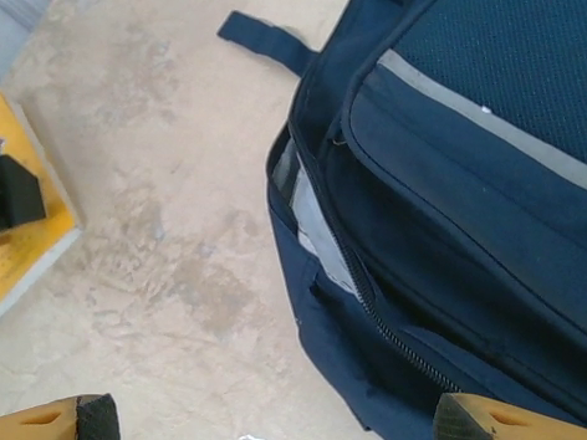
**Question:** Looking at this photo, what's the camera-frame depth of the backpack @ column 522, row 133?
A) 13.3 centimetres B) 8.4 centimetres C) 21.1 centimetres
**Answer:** C

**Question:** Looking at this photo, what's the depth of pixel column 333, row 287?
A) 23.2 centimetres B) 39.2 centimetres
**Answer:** A

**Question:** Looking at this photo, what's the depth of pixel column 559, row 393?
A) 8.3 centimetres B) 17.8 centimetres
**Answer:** B

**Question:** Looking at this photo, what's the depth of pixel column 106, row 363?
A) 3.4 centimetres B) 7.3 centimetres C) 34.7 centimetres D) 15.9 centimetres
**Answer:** C

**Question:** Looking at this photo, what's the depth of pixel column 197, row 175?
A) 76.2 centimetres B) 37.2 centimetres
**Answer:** B

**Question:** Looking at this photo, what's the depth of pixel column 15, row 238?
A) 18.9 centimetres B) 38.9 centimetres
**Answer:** B

